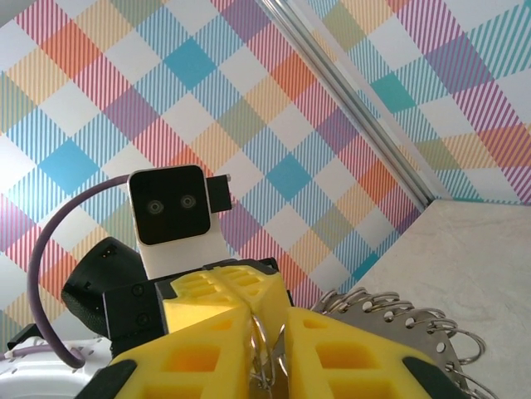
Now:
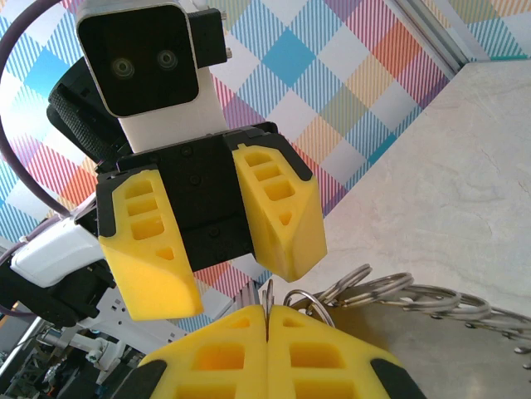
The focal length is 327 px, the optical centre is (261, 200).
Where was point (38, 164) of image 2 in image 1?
[23, 245]
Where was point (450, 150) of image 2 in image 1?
[435, 271]
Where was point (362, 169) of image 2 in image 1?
[348, 283]
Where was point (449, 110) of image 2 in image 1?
[426, 237]
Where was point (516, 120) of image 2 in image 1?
[489, 250]
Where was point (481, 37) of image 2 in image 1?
[446, 181]
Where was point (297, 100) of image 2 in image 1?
[293, 213]
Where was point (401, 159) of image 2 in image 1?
[387, 276]
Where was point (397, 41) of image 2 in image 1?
[378, 175]
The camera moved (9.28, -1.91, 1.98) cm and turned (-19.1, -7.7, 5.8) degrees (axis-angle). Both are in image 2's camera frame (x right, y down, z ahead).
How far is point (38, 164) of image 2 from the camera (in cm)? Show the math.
Match in image 1: (23, 245)
Lens distortion: small
With the camera's turn undone = (23, 245) rotated by (19.1, 7.7, -5.8) degrees = (85, 156)
Disparity in x = 85 - 38 = 47 px
Pixels from centre = 85 - 261 = -176 px
Depth = (focal length * move right - pixels from centre * move ahead) / disparity = (327 * 9.28 - (-176) * 1.98) / 47 = (3034.56 - (-348.48)) / 47 = 3383.04 / 47 = 72.0 cm
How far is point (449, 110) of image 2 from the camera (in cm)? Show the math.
Match in image 1: (426, 237)
Lens distortion: small
With the camera's turn undone = (426, 237) rotated by (19.1, 7.7, -5.8) degrees = (489, 104)
Disparity in x = 489 - 449 = 40 px
Pixels from centre = 489 - 261 = 228 px
Depth = (focal length * move right - pixels from centre * move ahead) / disparity = (327 * 9.28 - 228 * 1.98) / 40 = (3034.56 - 451.44) / 40 = 2583.12 / 40 = 64.6 cm
